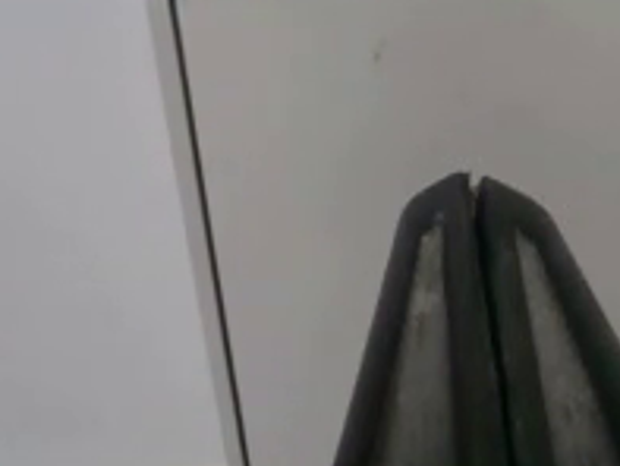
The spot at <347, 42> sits 39.1 cm from the camera.
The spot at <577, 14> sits 39.0 cm from the camera.
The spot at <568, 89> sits 41.3 cm from the camera.
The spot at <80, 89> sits 68.6 cm from the camera.
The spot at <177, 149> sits 41.6 cm from the camera.
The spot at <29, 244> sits 76.6 cm from the camera.
